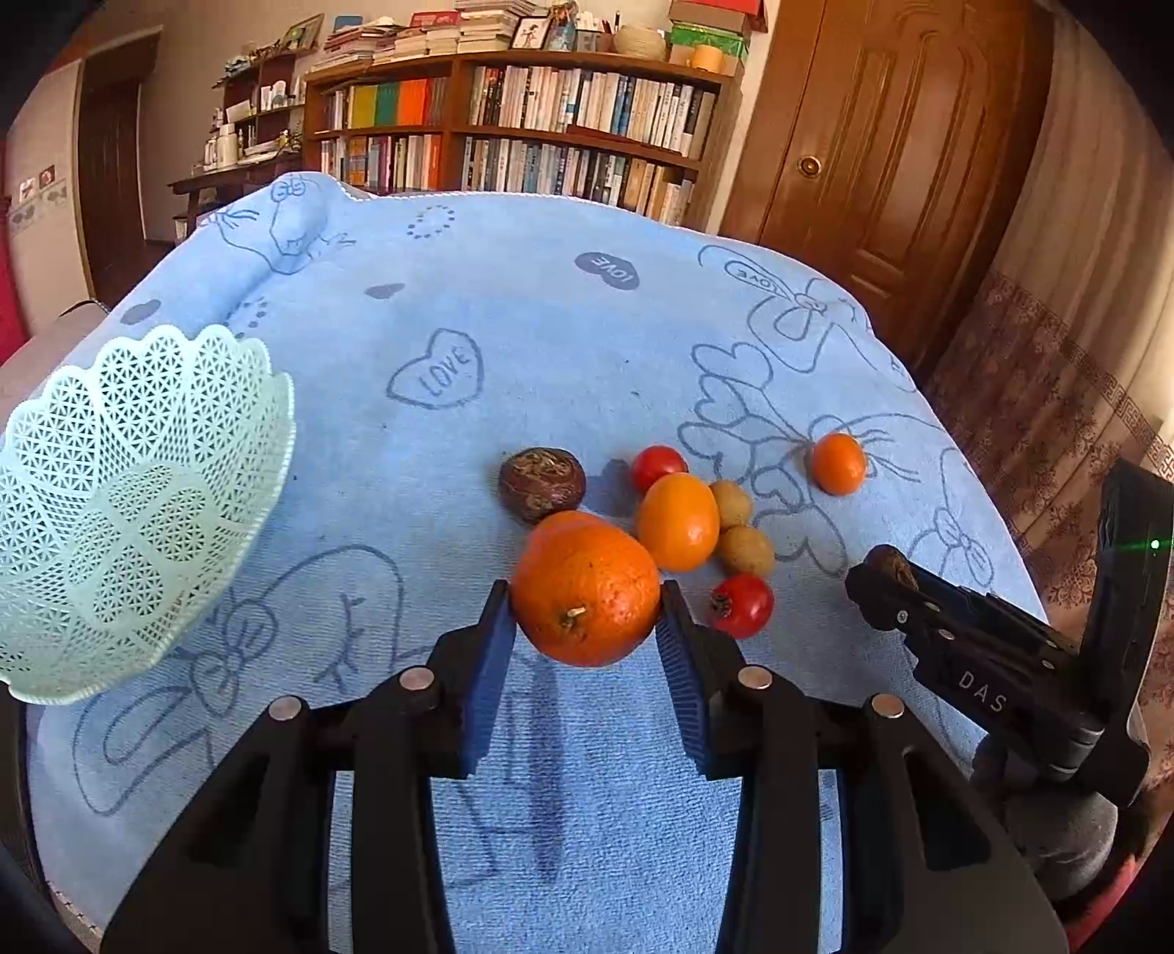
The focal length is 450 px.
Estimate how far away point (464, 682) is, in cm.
7.7
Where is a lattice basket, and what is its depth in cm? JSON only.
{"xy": [202, 412], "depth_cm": 18.1}
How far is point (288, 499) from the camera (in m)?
0.181
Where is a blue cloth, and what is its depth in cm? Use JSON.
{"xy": [442, 336], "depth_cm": 28.4}
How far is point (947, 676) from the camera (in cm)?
10.4
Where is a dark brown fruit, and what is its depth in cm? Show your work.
Pixel: (540, 481)
Edges: (501, 498), (581, 466)
Apparent size = sqrt((581 - 501)**2 + (498 - 466)**2) = 86 px
True size ~ 3.9 cm
Distance = focal length * true size / apparent size = 450 * 3.9 / 86 = 20.4 cm
